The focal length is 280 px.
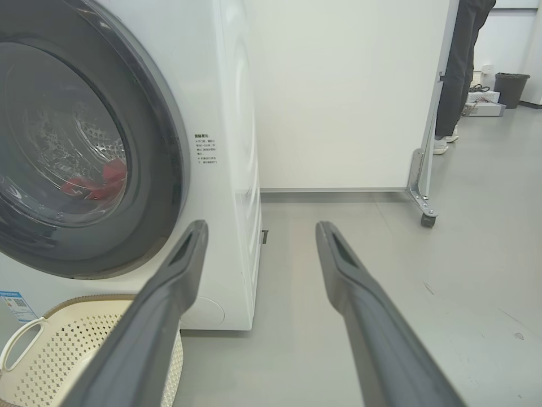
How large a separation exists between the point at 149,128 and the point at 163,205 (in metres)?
0.101

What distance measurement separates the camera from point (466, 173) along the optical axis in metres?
1.294

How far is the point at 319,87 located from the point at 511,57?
2.840 metres

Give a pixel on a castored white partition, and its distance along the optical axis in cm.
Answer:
[341, 91], 88.3 cm

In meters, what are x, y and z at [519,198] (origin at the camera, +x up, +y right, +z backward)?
(0.020, 0.927, -1.079)

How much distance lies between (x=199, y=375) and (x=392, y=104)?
0.908 m

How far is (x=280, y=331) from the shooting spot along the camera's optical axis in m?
0.591

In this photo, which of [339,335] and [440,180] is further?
[440,180]

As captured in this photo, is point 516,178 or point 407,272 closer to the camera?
point 407,272

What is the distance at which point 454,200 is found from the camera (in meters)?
1.073

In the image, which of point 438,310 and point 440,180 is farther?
point 440,180

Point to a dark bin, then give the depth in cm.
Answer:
(511, 89), 247.9 cm

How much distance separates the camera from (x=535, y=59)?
2.451 m

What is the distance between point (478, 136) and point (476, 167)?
588mm

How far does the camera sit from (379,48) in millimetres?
822

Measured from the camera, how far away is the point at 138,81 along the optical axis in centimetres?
28.7

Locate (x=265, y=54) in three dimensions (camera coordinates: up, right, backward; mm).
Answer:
(447, -19, -829)

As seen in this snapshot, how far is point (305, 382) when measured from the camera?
1.628 ft

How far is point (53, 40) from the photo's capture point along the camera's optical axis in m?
0.262
